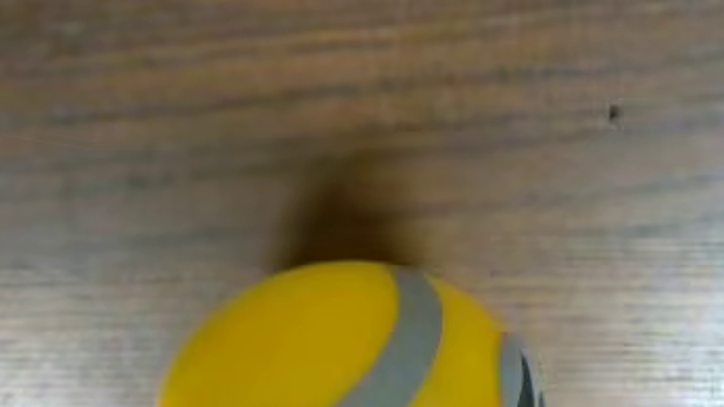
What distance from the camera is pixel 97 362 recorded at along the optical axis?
0.122 metres

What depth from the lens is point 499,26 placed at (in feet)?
0.338

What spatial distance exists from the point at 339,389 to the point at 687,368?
2.95 inches

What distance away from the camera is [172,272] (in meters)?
0.117

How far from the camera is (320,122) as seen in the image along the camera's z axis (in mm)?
108

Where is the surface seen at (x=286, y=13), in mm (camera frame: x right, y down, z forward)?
(-11, -29, 104)

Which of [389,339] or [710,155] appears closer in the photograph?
[389,339]

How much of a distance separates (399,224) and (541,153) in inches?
1.00

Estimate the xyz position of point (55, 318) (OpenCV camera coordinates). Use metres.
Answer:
(-0.055, 0.021, 0.120)

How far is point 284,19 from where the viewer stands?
0.342ft

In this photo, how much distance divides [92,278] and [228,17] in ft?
0.167

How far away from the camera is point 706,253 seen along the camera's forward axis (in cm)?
11.2

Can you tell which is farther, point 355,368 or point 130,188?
point 130,188

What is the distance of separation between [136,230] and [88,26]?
33 mm

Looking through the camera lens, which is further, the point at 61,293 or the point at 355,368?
the point at 61,293

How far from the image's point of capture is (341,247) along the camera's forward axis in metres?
0.114

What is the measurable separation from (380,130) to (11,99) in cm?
6.0

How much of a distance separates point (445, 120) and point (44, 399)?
90mm

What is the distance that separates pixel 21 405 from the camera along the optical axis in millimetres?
126

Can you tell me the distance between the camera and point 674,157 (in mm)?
107

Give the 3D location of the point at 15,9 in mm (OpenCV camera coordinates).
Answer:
(-53, -30, 105)
